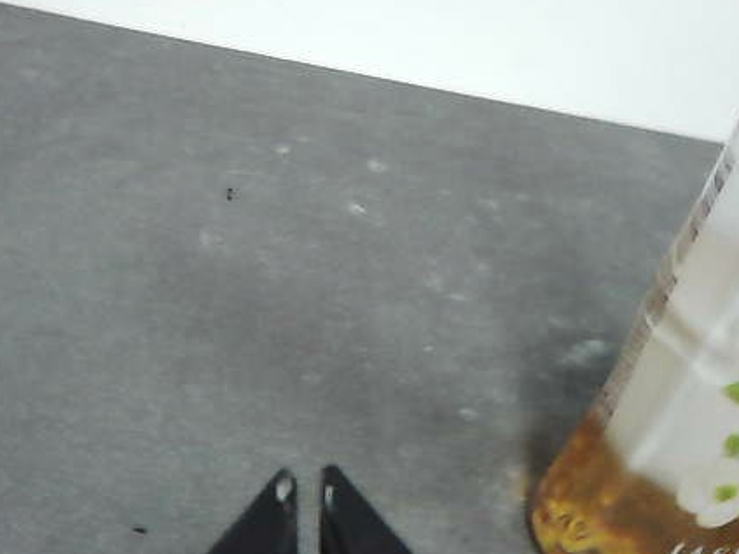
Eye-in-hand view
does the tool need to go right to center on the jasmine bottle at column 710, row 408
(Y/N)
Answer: Y
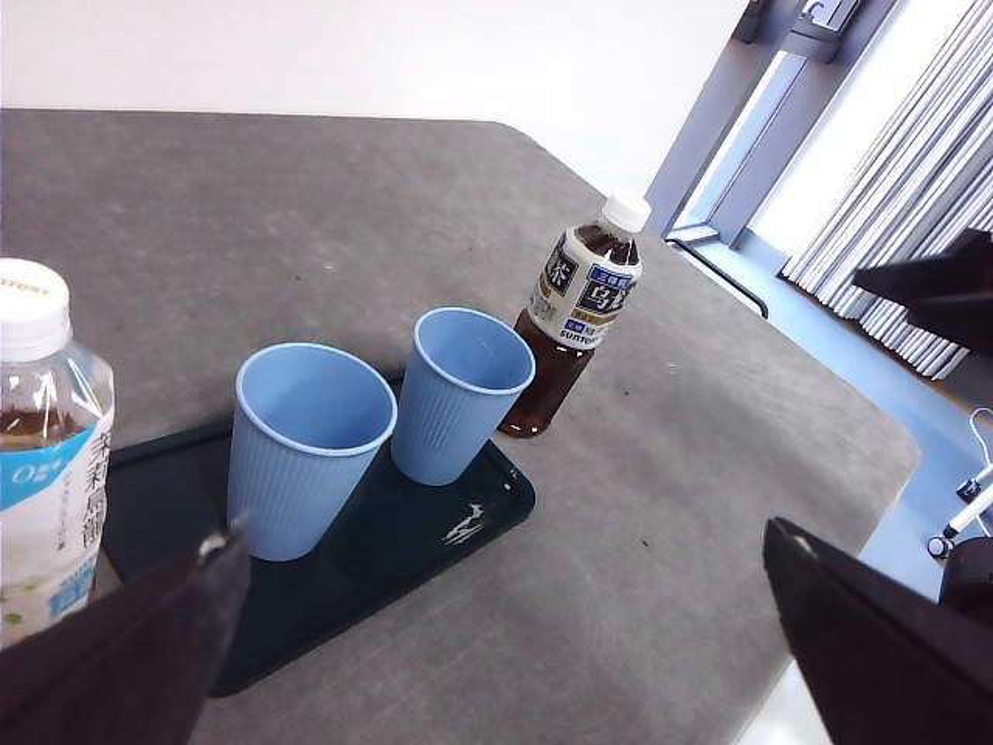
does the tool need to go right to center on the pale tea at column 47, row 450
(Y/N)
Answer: N
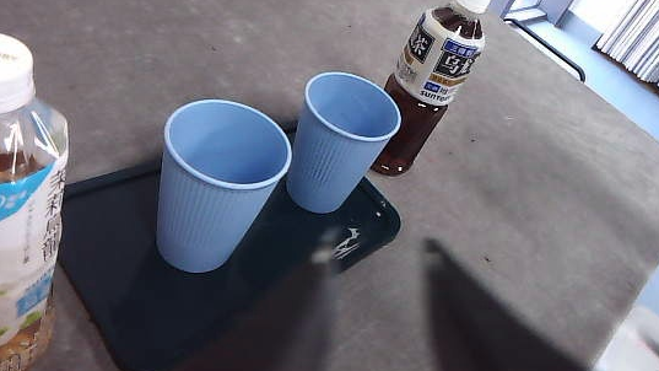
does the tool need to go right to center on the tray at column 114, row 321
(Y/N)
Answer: N
